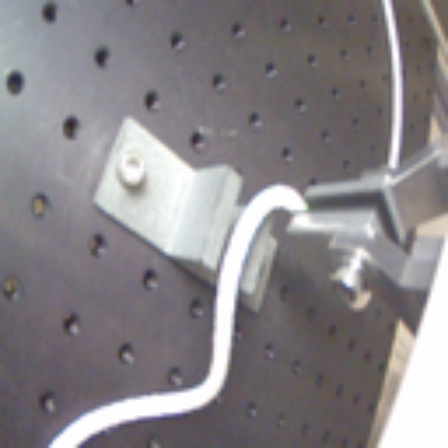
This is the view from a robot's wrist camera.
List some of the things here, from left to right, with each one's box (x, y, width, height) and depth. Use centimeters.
- silver metal bracket: [94, 119, 182, 193]; 14.7 cm
- metal screw: [119, 150, 28, 39]; 13.7 cm

